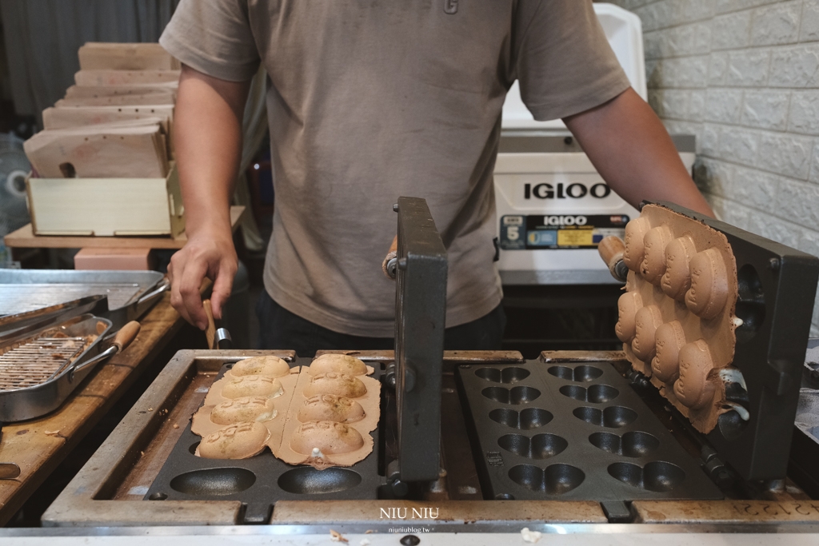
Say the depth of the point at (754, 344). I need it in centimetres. about 76.0 cm
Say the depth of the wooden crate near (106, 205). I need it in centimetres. about 159.5 cm
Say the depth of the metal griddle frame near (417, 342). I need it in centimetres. about 72.5 cm
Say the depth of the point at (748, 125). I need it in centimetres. about 152.8 cm
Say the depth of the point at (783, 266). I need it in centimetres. about 72.7 cm
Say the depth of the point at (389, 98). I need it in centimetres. about 110.6 cm
